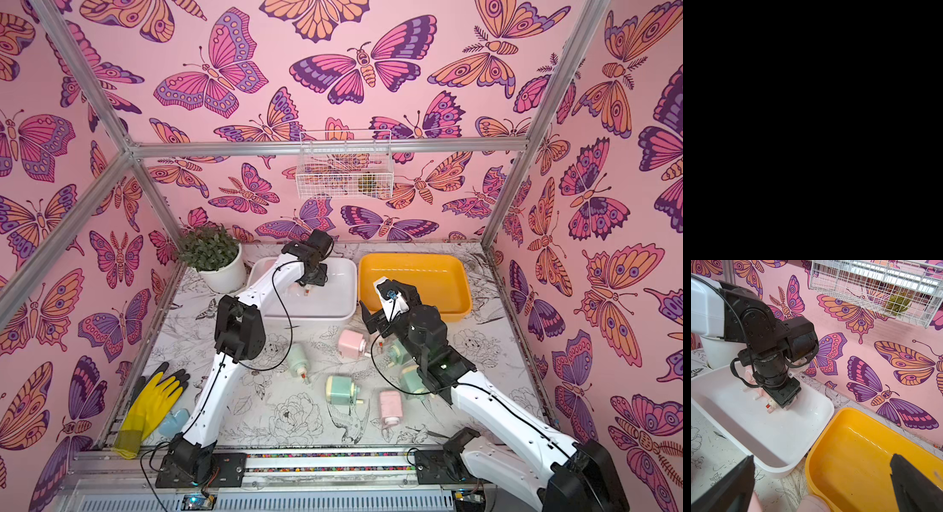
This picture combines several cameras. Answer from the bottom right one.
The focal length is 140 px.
> How much approach distance remains between the fingertips and the yellow tray near 854,457? Tell me briefly.
20.3 cm in the pointing direction.
> How far to the left or right of where the gripper is pointing is the yellow tray near 854,457? Tell me briefly.
Maybe 8.3 cm right.
> Where does the white tray near 765,435 sit laterally compared with the fingertips? Tell me briefly.
Looks like 15.9 cm left.
> Along the approach direction, how far is the white tray near 765,435 past the fingertips? Tell me briefly.
Roughly 22.1 cm.
